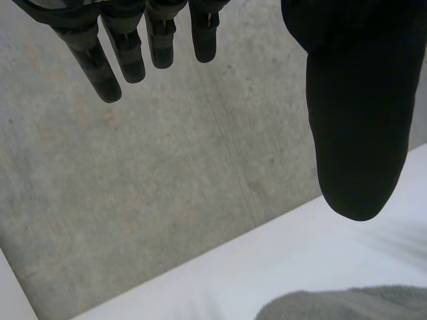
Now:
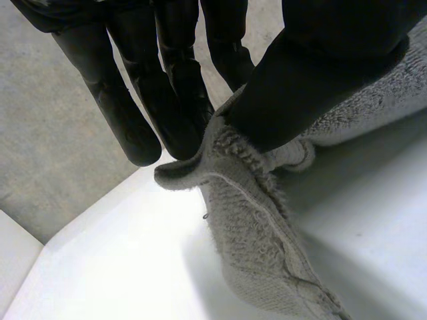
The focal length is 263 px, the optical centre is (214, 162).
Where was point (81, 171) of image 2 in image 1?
[109, 264]
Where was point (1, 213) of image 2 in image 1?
[20, 292]
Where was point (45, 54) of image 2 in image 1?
[114, 153]
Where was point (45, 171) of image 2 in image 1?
[75, 256]
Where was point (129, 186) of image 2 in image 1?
[150, 295]
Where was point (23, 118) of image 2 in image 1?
[75, 204]
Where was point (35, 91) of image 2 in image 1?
[93, 182]
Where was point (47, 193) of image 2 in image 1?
[69, 279]
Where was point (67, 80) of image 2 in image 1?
[124, 178]
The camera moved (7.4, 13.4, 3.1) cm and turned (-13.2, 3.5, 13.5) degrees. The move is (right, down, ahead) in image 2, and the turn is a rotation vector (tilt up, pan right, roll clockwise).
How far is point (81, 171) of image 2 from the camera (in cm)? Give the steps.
Same point in image 1: (109, 264)
Lens distortion: small
Without the rotation = (109, 264) rotated by (13.2, -3.5, -13.5) degrees = (117, 223)
Shift in y = 223 − 171 = 52 px
Pixels from centre = 223 − 162 = 61 px
Depth = (focal length × move down − pixels from centre × move ahead) ÷ shift = (263 × 13.4 − 61 × 3.1) ÷ 52 = (3524.2 − 189.1) ÷ 52 = 3335.1 ÷ 52 = 64.1 cm
